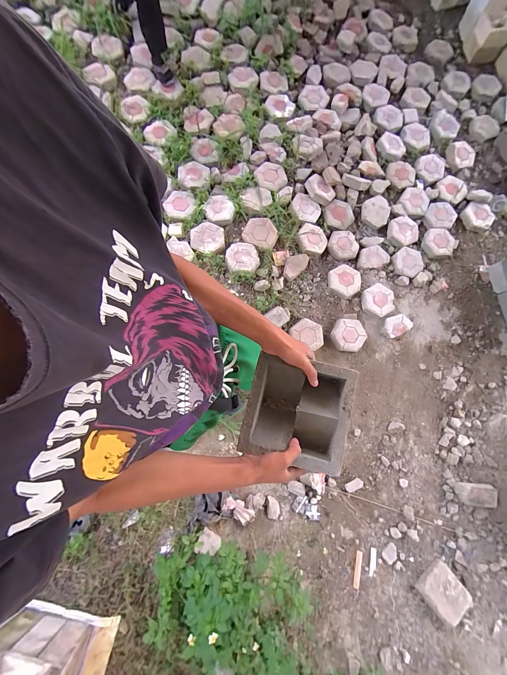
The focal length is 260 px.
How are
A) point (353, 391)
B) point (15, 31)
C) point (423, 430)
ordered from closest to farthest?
point (15, 31)
point (353, 391)
point (423, 430)

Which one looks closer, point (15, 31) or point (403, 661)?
point (15, 31)

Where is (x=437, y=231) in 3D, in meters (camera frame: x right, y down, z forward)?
(1.238, -0.703, 1.657)

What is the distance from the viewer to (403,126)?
173.8cm

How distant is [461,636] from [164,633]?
1367 mm

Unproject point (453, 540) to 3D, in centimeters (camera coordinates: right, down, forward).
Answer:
(109.1, 110.3, 132.3)

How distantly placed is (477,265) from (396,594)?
1.974 meters

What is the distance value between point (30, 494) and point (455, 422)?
6.314ft

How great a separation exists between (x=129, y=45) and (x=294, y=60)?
1039mm

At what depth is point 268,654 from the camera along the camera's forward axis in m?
1.007

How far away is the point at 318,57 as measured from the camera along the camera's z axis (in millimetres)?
1789

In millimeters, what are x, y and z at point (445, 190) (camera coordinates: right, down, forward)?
(1322, -1003, 1695)

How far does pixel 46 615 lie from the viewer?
1126 millimetres

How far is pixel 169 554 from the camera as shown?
48.20 inches

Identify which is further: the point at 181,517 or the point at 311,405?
the point at 181,517

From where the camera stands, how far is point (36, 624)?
108.3 cm

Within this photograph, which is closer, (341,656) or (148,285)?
(148,285)

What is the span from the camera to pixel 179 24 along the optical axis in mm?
1698

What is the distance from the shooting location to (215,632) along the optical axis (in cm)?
86.6

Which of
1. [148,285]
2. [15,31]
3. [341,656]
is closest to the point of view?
[15,31]

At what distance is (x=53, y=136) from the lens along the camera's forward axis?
178mm

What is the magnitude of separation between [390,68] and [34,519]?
9.477 ft

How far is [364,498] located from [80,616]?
1429 millimetres
